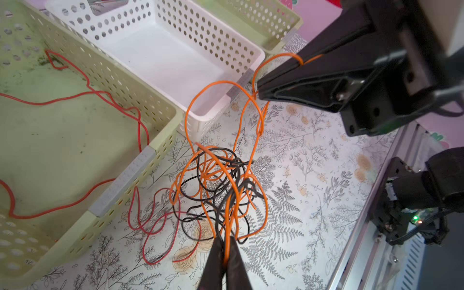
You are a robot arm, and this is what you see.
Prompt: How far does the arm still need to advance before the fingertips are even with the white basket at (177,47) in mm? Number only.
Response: 380

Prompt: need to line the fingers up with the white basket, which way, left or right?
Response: left

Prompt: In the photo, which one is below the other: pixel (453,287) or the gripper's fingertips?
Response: pixel (453,287)

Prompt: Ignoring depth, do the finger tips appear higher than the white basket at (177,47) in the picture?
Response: no

